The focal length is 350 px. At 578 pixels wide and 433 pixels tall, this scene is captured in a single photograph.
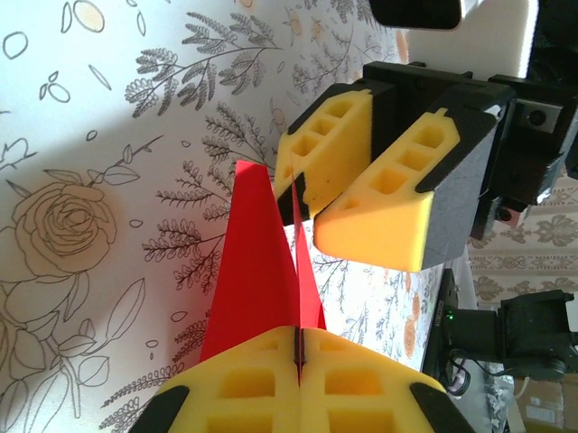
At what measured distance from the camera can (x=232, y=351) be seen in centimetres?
7.7

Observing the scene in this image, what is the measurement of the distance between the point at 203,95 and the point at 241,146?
28mm

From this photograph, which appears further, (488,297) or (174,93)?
(488,297)

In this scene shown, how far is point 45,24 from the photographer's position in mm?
97

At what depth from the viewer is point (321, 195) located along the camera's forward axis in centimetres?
14.9

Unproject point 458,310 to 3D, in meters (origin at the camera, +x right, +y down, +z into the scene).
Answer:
(0.216, 0.122, 0.455)

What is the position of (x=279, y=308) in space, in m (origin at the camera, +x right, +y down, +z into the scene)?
(-0.004, 0.028, 0.108)

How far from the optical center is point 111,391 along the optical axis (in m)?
0.104

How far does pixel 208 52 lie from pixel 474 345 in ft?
1.421

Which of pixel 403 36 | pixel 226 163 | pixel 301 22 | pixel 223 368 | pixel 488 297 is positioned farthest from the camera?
pixel 488 297

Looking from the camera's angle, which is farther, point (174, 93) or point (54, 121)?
point (174, 93)

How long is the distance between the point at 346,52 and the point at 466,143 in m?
0.192

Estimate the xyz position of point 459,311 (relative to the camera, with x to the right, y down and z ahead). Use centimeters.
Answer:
(21.6, 12.2, 45.2)

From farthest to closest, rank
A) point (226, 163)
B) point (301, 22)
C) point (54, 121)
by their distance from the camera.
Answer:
point (301, 22)
point (226, 163)
point (54, 121)

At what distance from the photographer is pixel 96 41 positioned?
0.108m

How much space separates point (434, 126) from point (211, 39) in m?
0.100

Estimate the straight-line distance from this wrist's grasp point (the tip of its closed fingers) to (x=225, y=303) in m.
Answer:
0.033

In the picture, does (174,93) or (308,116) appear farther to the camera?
(308,116)

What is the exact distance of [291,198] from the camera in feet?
0.450

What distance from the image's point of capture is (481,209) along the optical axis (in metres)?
0.153

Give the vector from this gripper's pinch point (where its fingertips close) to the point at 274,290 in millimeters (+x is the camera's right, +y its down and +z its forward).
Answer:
(-7, -11, 17)

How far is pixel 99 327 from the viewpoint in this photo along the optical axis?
0.103 meters

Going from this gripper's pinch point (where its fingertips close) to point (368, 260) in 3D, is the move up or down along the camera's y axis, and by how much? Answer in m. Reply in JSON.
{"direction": "up", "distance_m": 0.019}

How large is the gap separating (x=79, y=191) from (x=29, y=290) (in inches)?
1.15

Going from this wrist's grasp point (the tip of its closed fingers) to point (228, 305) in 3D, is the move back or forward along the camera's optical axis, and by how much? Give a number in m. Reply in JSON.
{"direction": "forward", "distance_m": 0.022}

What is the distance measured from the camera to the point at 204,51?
147 mm

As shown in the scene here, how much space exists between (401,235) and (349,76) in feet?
0.653
